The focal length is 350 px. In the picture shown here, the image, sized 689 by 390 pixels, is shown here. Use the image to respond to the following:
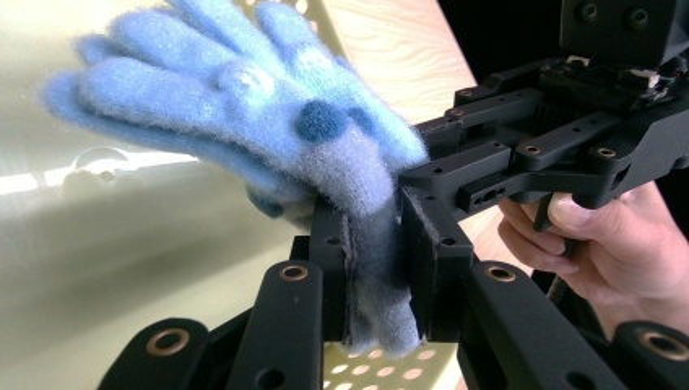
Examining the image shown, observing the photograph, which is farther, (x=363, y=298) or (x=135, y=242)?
(x=135, y=242)

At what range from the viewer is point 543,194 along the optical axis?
13.9cm

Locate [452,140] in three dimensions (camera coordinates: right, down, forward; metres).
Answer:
(0.045, -0.023, 0.147)

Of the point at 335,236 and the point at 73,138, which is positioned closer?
the point at 335,236

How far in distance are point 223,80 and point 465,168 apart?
0.266 feet

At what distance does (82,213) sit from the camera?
0.156 meters

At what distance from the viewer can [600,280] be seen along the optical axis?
0.603 feet

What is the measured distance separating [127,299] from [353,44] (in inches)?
12.27

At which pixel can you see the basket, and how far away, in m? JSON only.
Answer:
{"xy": [122, 268], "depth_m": 0.161}

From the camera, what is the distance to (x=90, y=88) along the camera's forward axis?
0.074 meters

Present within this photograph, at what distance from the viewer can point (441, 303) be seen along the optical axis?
0.070 m

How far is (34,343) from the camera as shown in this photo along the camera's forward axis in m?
0.133

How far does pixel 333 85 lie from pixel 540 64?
136 millimetres

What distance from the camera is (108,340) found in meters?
0.150

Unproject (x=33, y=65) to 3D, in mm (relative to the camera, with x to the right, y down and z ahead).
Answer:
(-139, -58, 156)

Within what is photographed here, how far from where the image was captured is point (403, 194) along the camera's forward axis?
0.100 metres

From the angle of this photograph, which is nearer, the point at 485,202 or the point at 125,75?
the point at 125,75

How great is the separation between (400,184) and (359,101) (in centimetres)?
2.9
